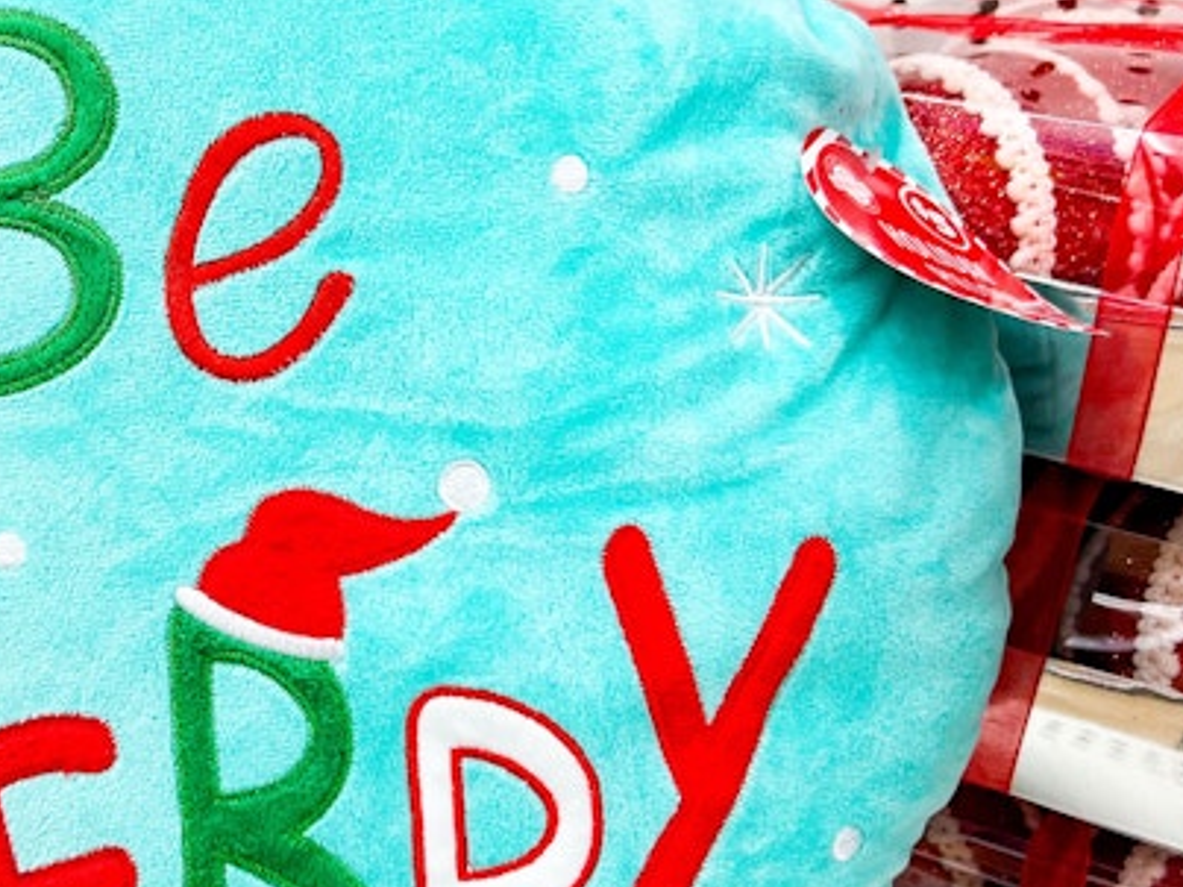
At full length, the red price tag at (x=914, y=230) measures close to 6.6 cm.
